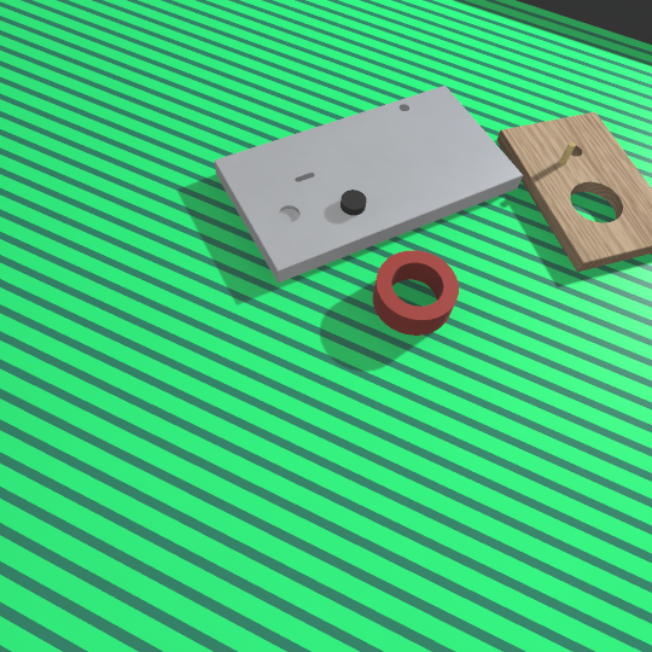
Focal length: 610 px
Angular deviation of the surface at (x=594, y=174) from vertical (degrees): 90
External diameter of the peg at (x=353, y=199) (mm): 17
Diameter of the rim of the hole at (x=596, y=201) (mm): 37
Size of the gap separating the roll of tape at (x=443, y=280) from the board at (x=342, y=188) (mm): 23
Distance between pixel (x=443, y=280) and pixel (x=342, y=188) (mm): 98
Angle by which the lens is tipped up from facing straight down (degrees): 30
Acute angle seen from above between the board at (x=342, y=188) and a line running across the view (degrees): 27
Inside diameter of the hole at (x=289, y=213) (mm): 14
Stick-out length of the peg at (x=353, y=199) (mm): 6
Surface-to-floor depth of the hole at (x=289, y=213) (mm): 3
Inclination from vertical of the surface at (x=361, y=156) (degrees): 90
